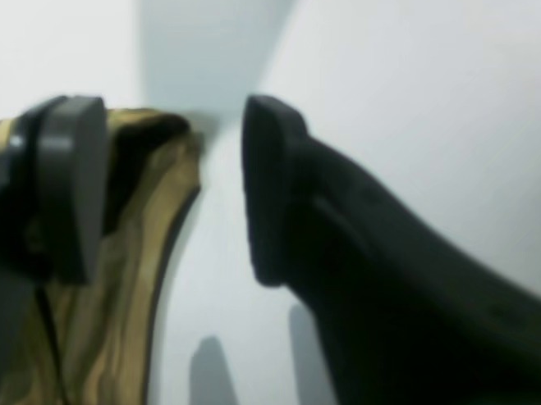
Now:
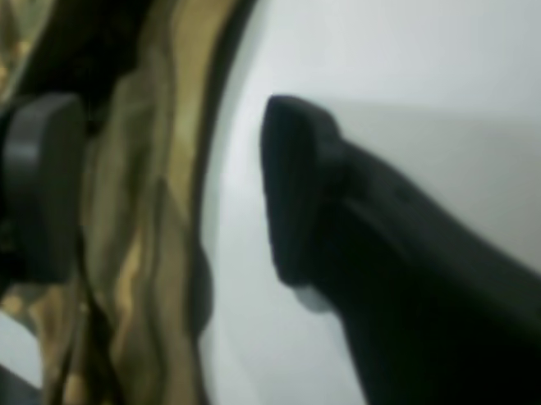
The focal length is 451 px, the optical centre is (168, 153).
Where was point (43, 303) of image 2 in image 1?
[25, 403]
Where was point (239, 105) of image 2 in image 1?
[181, 260]
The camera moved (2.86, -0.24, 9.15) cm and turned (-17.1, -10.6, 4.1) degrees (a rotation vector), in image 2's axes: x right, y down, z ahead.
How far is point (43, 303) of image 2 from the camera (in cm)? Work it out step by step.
Match in image 1: (25, 403)
Lens distortion: small
Without the rotation = (25, 403) rotated by (17.1, 10.6, -4.1) degrees = (134, 248)
Parallax in x = 134 − 43 = 91 px
Pixels from centre = 134 − 168 = -34 px
Depth = (focal length × move right − pixels from centre × move ahead) ÷ parallax = (451 × 2.86 − (-34) × 9.15) ÷ 91 = (1289.86 − (-311.1)) ÷ 91 = 1600.96 ÷ 91 = 17.6 cm
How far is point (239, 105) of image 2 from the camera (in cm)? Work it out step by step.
Match in image 1: (181, 260)
Lens distortion: small
Without the rotation = (181, 260) rotated by (17.1, 10.6, -4.1) degrees = (268, 120)
Parallax in x = 268 − 239 = 29 px
Pixels from centre = 268 − 168 = 100 px
Depth = (focal length × move right − pixels from centre × move ahead) ÷ parallax = (451 × 2.86 − 100 × 9.15) ÷ 29 = (1289.86 − 915) ÷ 29 = 374.86 ÷ 29 = 12.9 cm
